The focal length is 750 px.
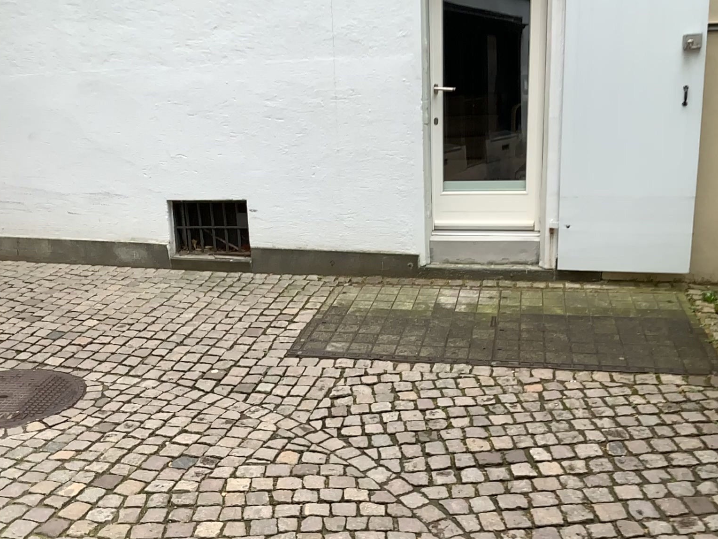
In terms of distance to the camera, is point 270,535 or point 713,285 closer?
point 270,535

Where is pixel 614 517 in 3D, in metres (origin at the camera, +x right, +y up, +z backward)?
(0.86, -0.84, -2.52)

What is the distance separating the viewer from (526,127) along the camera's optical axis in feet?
16.0

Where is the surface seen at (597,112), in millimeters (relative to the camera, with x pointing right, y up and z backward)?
(1434, 942, -4526)

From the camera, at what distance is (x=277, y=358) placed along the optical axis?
3971 millimetres

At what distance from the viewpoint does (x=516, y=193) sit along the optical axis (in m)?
4.97

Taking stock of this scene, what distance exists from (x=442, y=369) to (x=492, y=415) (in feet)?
1.71

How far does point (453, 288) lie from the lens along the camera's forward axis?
15.8ft

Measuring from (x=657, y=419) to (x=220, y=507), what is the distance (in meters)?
1.83

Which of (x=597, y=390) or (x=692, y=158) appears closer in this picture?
(x=597, y=390)

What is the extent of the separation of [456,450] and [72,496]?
146 centimetres

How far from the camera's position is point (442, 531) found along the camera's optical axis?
249 cm

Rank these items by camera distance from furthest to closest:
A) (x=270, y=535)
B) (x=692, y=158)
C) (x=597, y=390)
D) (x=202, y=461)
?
1. (x=692, y=158)
2. (x=597, y=390)
3. (x=202, y=461)
4. (x=270, y=535)

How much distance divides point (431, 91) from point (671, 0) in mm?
1479

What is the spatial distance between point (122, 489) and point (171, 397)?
2.74 ft

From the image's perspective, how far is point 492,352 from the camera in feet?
12.8

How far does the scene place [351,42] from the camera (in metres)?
4.86

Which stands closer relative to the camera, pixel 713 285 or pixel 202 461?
pixel 202 461

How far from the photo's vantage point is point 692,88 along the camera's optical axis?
4389 millimetres

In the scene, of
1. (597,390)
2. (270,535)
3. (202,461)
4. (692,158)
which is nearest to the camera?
(270,535)

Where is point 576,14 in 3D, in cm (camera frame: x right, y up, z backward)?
(128, 150, -444)

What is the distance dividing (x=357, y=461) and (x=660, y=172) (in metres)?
2.74

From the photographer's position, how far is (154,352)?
4124 millimetres
